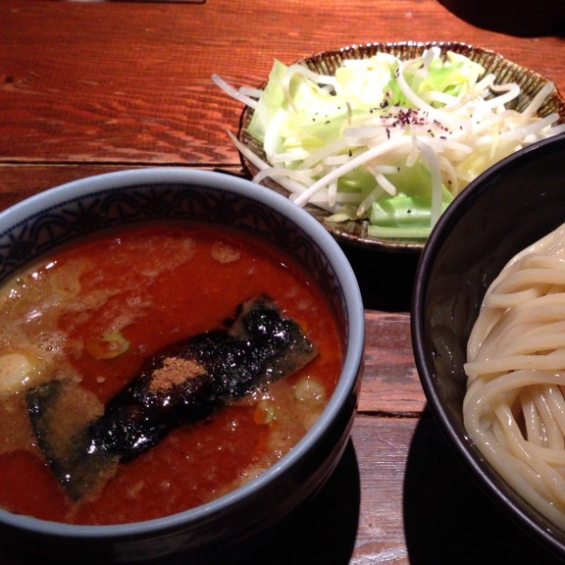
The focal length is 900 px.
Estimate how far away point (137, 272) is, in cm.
26.3
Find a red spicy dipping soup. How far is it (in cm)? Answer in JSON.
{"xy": [138, 375], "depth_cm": 24.2}
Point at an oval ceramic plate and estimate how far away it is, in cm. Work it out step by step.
Pixel: (403, 53)
Edge pixels: (262, 183), (527, 69)
Size in pixels = √((527 − 262)² + (183 − 69)²) = 288 px
Physical size ≈ 13.0 cm
Distance = focal length × physical size / size in pixels = 900 × 13.0 / 288 = 40.6 cm
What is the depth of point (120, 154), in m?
0.375
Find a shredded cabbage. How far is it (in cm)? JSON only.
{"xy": [386, 134], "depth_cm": 36.7}
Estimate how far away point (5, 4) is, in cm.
45.1
